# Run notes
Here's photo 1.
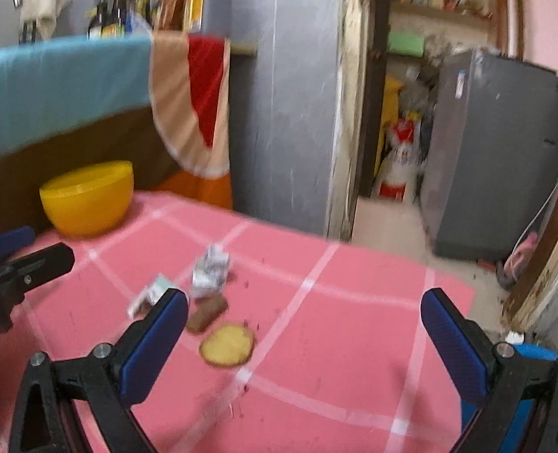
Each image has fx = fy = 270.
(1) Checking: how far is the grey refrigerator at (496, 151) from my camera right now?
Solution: around 69.3 cm
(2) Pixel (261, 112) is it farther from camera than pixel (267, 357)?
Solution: yes
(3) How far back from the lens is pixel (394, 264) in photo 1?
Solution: around 24.4 cm
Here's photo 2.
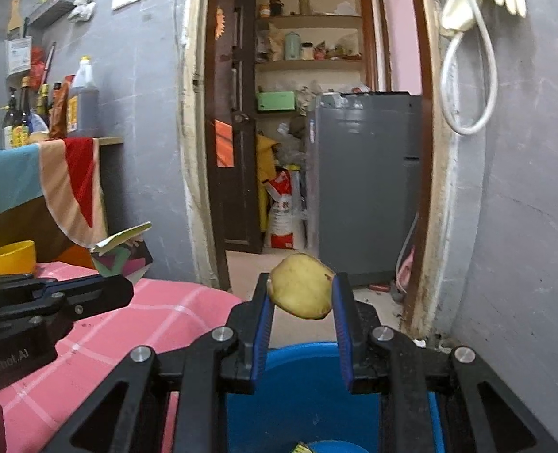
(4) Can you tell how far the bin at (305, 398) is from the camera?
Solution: around 36.2 cm
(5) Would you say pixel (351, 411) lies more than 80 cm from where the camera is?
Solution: no
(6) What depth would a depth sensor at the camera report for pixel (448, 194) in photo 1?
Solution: around 85.5 cm
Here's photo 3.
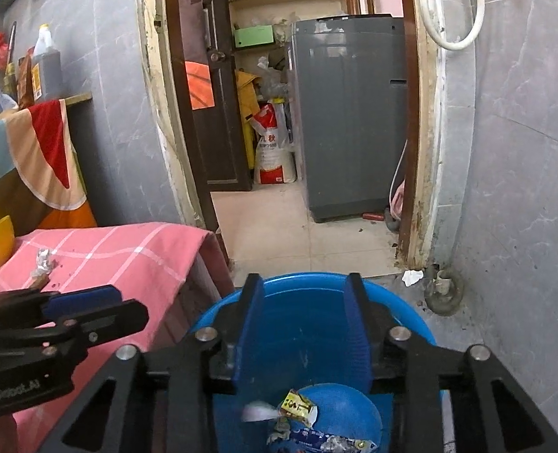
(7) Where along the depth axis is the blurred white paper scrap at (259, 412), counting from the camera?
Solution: around 34.7 cm
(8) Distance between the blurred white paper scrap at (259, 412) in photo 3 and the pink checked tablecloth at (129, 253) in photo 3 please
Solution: around 29.9 cm
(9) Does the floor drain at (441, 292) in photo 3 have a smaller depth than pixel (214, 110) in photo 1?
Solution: no
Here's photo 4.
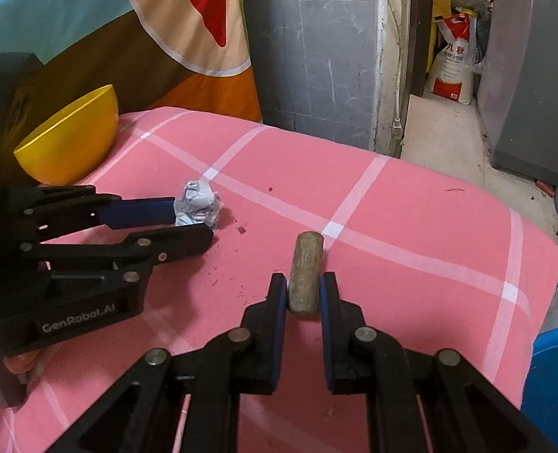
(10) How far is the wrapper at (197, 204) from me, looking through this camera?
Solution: around 15.4 cm
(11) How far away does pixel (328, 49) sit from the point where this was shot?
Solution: around 45.8 cm
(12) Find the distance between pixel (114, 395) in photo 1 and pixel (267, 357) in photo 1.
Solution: around 13.5 cm
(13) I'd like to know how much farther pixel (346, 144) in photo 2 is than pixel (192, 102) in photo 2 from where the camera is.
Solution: around 32.4 cm
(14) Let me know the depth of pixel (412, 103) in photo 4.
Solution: around 107.2 cm
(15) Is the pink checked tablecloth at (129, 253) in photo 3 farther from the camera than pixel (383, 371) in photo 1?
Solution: yes
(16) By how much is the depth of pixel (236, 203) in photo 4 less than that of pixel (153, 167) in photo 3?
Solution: 51.5 cm
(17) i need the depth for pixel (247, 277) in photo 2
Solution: around 137.8 cm
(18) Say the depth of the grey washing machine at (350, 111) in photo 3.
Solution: around 91.9 cm
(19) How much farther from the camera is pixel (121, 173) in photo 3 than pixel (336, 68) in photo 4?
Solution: 21.5 cm
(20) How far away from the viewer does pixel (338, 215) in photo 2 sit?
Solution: around 106.7 cm
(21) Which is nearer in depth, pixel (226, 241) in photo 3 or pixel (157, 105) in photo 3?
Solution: pixel (157, 105) in photo 3
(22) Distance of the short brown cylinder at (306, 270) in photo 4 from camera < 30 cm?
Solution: yes
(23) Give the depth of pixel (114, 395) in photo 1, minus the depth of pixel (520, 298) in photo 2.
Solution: -37.4 cm
